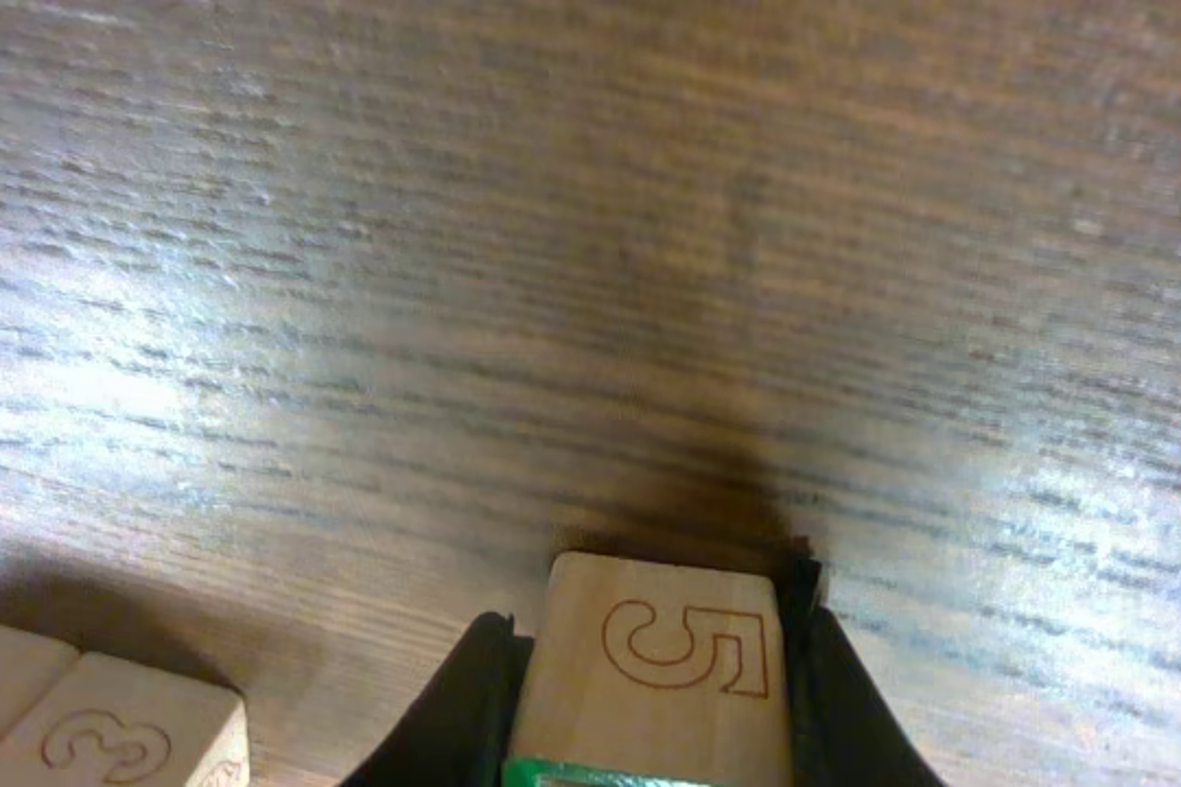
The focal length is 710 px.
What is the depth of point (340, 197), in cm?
7.6
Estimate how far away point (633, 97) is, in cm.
6.7
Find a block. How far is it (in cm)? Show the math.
Pixel: (655, 702)
Opposite edges: (528, 670), (784, 670)
Apparent size = 784 - 528 = 256 px
Real size: about 2.9 cm
Depth = focal length * real size / apparent size = 710 * 2.9 / 256 = 8.0 cm
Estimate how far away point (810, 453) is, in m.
0.084
